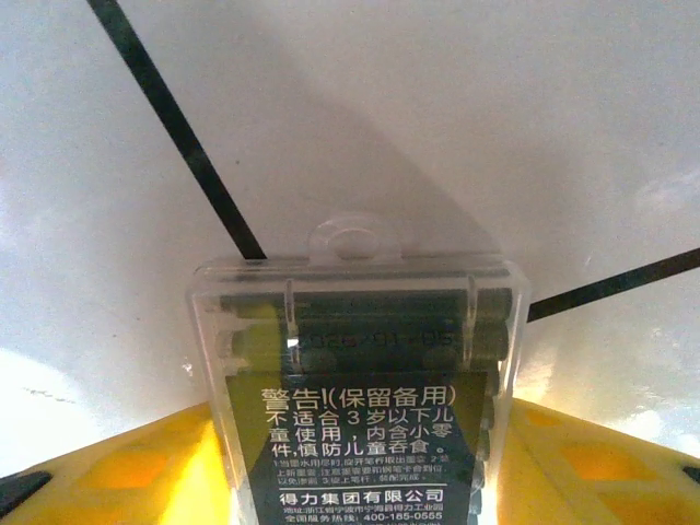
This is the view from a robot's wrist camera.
Please report the distance between the lens and pixel (160,434).
A) 4.9 inches
B) 3.0 inches
B
how far away is pixel (45,374) from the camera in this shot
A) 1.8 inches
B) 3.6 inches
B
How far do you reckon pixel (656,450) is from pixel (160,434)?
A) 3.2 inches
B) 1.8 inches
C) 0.5 inches
D) 1.0 inches
A
How far is pixel (677,171) from where the picture was taken?
A) 1.6 inches
B) 2.7 inches
C) 4.3 inches
D) 1.0 inches
B
Quick one: depth of pixel (510,452)?
A) 3.1 inches
B) 1.2 inches
C) 1.9 inches
A
How far away from the viewer does pixel (656,450) sit?
A) 1.6 inches
B) 2.6 inches
B
How far does the camera sit from pixel (686,311)?
A) 1.5 inches
B) 3.1 inches
C) 6.2 inches
B
